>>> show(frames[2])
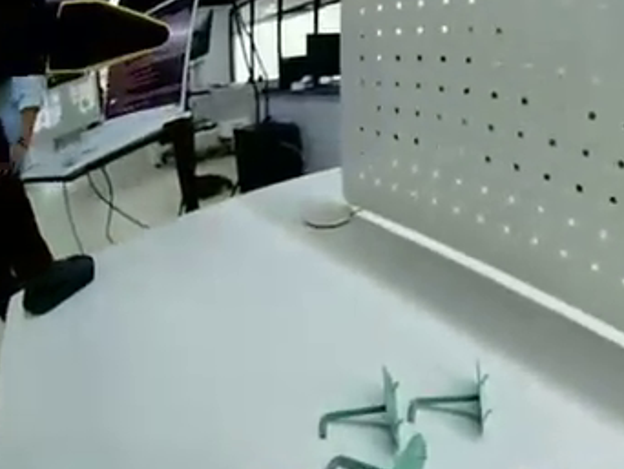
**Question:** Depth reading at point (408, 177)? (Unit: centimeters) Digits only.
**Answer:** 35.8

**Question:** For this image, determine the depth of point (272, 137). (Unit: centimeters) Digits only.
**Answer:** 244.8

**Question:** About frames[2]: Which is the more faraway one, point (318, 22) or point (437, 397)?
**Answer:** point (318, 22)

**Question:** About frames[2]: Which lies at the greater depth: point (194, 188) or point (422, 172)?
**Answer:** point (194, 188)

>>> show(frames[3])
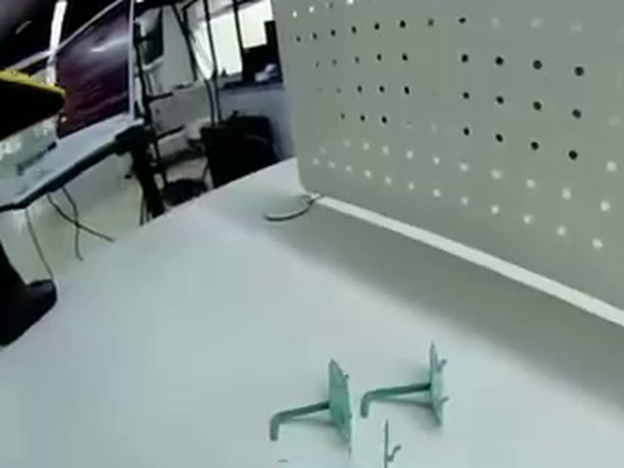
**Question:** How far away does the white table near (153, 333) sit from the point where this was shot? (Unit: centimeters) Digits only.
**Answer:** 29.1

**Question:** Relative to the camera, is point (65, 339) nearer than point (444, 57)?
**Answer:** no

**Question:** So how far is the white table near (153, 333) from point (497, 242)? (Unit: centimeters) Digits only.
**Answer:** 26.9

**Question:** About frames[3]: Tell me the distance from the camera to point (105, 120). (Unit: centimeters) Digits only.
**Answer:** 66.6

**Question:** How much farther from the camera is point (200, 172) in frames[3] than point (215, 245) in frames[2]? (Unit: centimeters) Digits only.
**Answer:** 323.4

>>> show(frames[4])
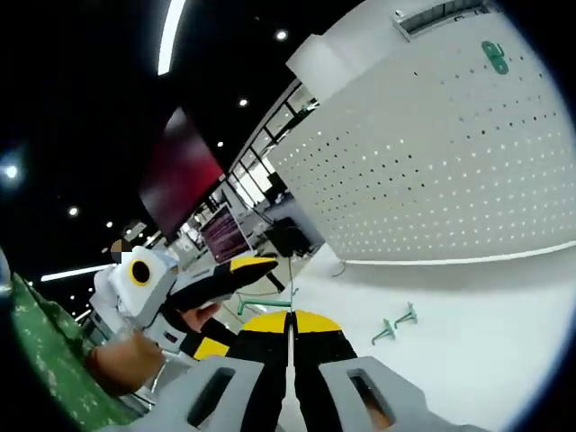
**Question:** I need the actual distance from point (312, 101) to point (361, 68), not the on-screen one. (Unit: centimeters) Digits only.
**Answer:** 145.7

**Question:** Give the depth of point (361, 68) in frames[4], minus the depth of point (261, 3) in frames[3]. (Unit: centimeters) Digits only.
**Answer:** -282.5

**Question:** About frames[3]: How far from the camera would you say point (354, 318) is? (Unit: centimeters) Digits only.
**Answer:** 26.0

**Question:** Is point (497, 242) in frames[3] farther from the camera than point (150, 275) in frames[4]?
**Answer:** yes

